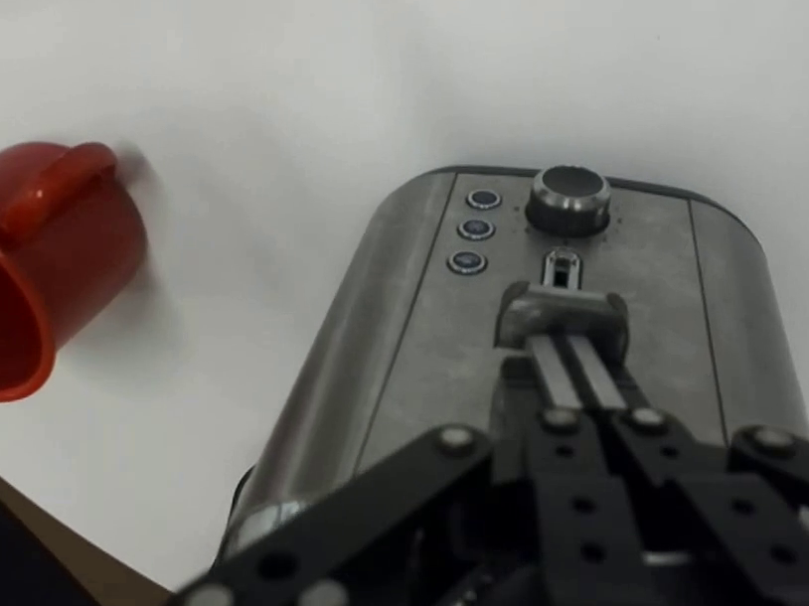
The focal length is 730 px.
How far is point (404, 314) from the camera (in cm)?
20.7
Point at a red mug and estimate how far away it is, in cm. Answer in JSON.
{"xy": [74, 245], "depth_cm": 29.8}
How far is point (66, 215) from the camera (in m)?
0.296
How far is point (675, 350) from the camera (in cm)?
19.3
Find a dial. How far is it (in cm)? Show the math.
Position in the image: (569, 203)
Edges: (528, 199), (610, 203)
Size in pixels = sqrt((610 - 528)**2 + (203 - 199)**2) = 82 px
Real size ~ 2.6 cm
Distance = focal length * real size / size in pixels = 730 * 2.6 / 82 = 23.1 cm
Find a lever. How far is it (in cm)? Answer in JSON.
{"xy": [561, 310], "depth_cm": 17.3}
